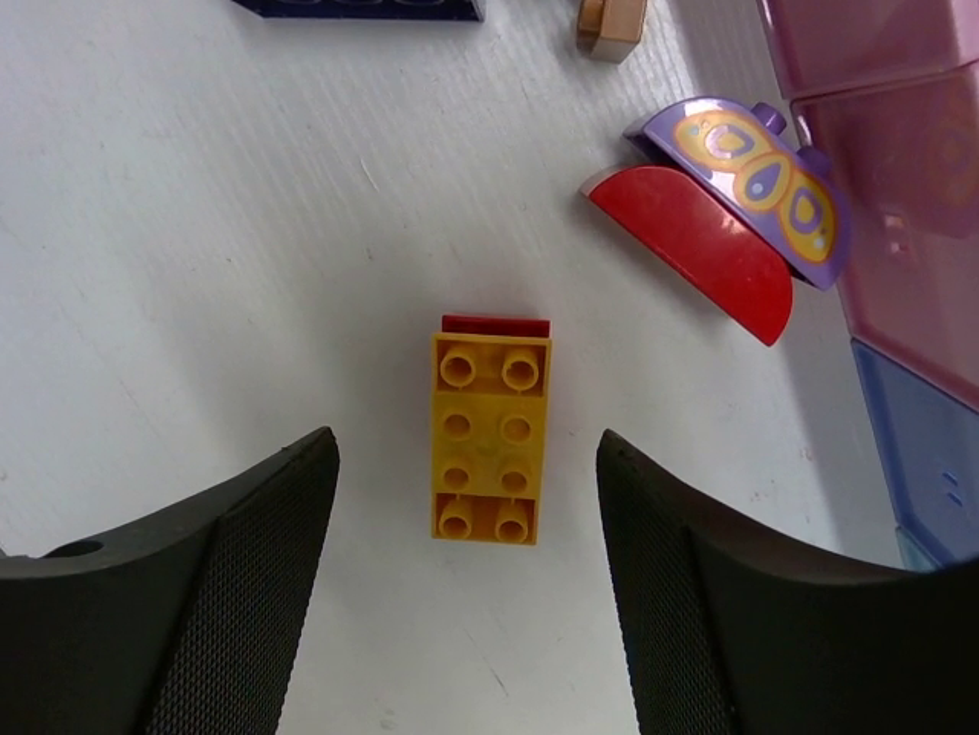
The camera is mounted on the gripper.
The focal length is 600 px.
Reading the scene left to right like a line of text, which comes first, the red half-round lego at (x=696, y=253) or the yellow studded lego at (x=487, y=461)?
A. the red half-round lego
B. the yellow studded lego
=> B
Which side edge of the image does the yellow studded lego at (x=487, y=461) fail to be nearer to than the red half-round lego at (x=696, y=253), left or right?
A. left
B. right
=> B
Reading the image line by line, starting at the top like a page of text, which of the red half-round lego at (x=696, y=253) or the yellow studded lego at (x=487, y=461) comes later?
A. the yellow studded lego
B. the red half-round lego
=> A
